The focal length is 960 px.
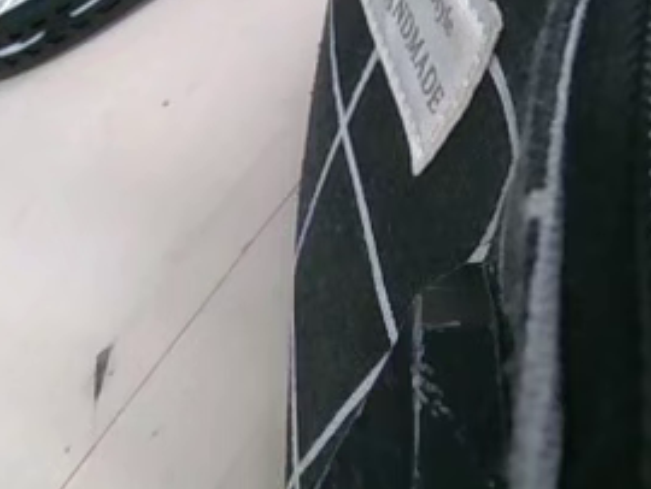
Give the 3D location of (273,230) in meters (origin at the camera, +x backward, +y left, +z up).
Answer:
(-0.221, 0.011, 0.003)

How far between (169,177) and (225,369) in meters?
0.080

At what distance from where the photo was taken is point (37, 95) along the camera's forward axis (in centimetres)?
35.5

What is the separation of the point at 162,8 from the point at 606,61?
0.284 m

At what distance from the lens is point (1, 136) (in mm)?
351

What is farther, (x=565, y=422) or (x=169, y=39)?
(x=169, y=39)

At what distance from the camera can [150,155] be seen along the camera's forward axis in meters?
0.278

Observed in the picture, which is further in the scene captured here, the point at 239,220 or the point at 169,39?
the point at 169,39

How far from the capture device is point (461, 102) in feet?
0.426

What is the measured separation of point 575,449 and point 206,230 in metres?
0.176

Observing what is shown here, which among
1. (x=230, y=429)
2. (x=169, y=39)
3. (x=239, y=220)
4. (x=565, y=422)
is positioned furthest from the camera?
(x=169, y=39)

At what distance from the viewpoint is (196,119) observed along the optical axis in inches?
10.87

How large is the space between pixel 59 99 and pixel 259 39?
0.093 metres

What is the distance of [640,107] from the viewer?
2.79 inches

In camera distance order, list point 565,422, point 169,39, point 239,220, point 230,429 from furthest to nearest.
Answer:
point 169,39
point 239,220
point 230,429
point 565,422

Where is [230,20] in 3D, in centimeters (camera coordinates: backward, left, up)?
(-30.4, 2.9, 7.1)

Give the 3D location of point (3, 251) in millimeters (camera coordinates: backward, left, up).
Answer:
(-293, 95, -2)

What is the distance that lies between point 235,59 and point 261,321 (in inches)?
4.36

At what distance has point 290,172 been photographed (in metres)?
0.232

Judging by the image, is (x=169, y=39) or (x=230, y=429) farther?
(x=169, y=39)

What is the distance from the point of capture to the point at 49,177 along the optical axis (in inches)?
12.08

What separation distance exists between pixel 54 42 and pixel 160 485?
0.725 feet

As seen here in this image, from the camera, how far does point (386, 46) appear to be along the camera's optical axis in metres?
0.166
